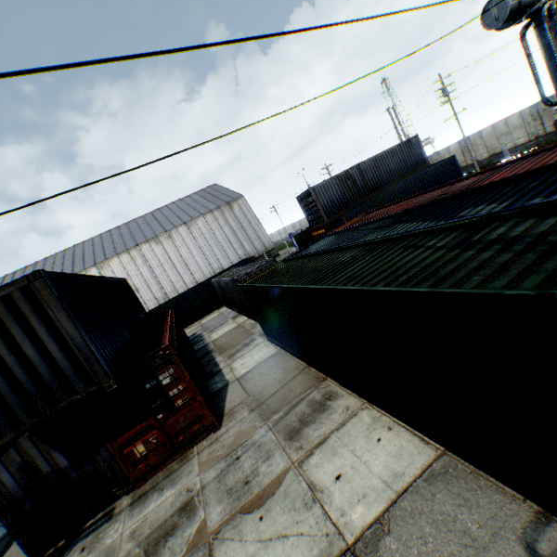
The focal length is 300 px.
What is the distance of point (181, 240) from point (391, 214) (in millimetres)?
37457

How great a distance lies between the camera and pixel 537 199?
490 centimetres

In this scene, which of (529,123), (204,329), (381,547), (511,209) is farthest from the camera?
(529,123)

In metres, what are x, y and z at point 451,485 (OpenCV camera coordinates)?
(2.54, 3.02, 4.39)

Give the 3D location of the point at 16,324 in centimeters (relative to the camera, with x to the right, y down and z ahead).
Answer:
(-536, 93, 608)

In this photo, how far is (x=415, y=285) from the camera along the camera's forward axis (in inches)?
163

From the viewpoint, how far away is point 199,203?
161 feet

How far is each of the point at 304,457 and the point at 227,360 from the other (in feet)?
27.9

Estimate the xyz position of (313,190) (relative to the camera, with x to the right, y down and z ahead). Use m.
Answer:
(2.67, -6.76, 22.71)

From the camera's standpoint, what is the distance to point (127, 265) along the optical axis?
40698 mm

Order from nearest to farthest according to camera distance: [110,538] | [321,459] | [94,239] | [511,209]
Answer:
[511,209]
[321,459]
[110,538]
[94,239]

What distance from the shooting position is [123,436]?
8125mm

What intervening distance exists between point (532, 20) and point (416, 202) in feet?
18.6

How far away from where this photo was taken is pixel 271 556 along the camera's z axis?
4720mm

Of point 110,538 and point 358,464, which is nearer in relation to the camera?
point 358,464

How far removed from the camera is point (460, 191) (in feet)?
26.5

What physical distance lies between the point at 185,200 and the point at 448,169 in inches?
1645

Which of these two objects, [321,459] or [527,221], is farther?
[321,459]

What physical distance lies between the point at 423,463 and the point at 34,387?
7.57 m

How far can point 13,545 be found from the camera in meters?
8.62

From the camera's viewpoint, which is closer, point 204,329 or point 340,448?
point 340,448

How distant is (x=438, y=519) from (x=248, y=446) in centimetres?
461

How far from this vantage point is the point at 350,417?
22.0ft
